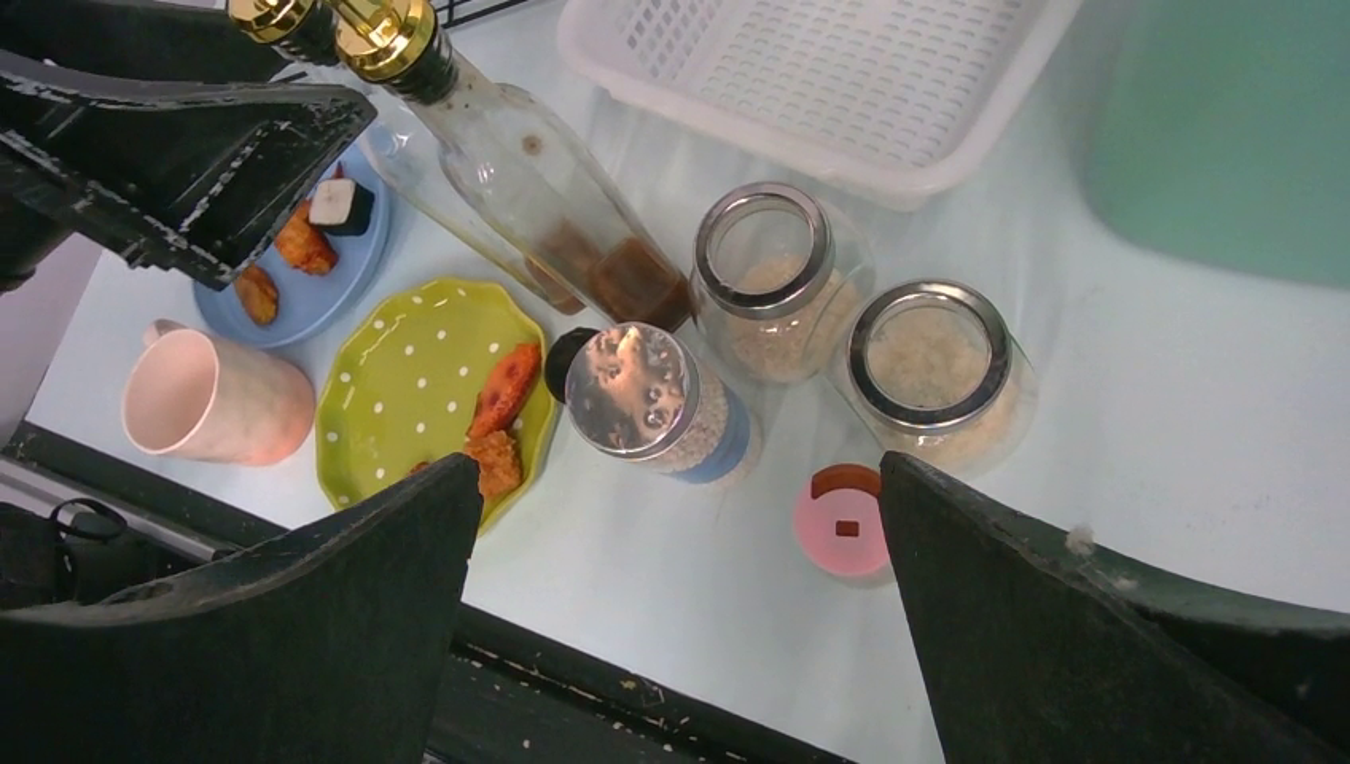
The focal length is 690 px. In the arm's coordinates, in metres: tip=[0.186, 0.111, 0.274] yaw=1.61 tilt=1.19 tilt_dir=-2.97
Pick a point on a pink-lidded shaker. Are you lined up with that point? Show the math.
Pink-lidded shaker: pixel (844, 522)
Spot straight below the gripper: (800, 522)
Offset right in the picture ≈ 0.018 m
Offset up in the picture ≈ -0.001 m
Picture right, in the arm's axes = (cos(yaw), sin(yaw)) = (cos(1.61), sin(1.61)) = (-0.039, 0.999)
Picture up, in the arm's axes = (-sin(yaw), cos(yaw)) = (-0.999, -0.039)
Move = offset right * picture right + offset up * picture up = 0.018 * (-0.039, 0.999) + (-0.001) * (-0.999, -0.039) = (0.000, 0.018) m
Goal = tip + move = (0.186, 0.111) + (0.000, 0.018) = (0.186, 0.129) m
Distance to move = sqrt(0.000^2 + 0.018^2) = 0.018 m
Lined up (within 0.02 m)? 0.018 < 0.02, so yes
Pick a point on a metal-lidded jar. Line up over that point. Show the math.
Metal-lidded jar: pixel (653, 398)
Spot straight below the gripper: (800, 522)
Offset right in the picture ≈ -0.051 m
Offset up in the picture ≈ 0.048 m
Picture right, in the arm's axes = (cos(yaw), sin(yaw)) = (cos(1.61), sin(1.61)) = (-0.039, 0.999)
Picture up, in the arm's axes = (-sin(yaw), cos(yaw)) = (-0.999, -0.039)
Move = offset right * picture right + offset up * picture up = -0.051 * (-0.039, 0.999) + 0.048 * (-0.999, -0.039) = (-0.046, -0.053) m
Goal = tip + move = (0.186, 0.111) + (-0.046, -0.053) = (0.140, 0.058) m
Distance to move = sqrt((-0.046)^2 + (-0.053)^2) = 0.070 m
Lined up to begin with (within 0.02 m)? 0.070 >= 0.02, so no
